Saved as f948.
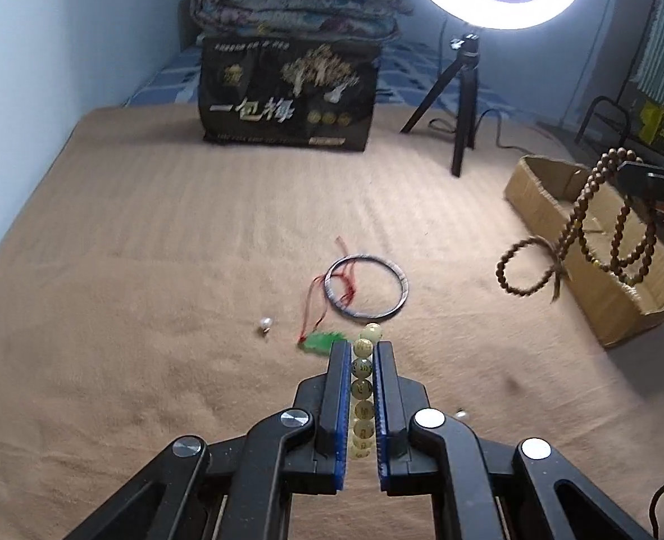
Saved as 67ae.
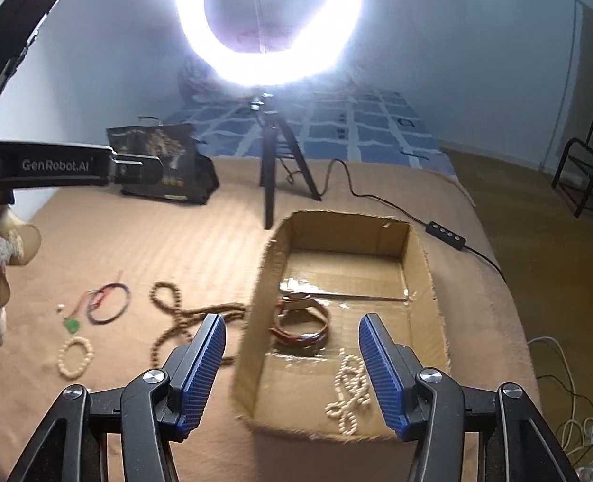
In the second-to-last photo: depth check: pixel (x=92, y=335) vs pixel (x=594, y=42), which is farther Pixel (x=594, y=42).
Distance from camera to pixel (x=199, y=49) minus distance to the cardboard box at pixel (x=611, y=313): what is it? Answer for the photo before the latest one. 65.5 cm.
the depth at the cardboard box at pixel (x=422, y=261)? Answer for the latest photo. 30.8 cm.
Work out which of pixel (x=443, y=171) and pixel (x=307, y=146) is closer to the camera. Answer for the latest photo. Pixel (x=443, y=171).
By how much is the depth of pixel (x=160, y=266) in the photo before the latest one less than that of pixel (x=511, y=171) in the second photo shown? 113.2 cm.
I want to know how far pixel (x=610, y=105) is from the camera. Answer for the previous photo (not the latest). 142.4 cm.
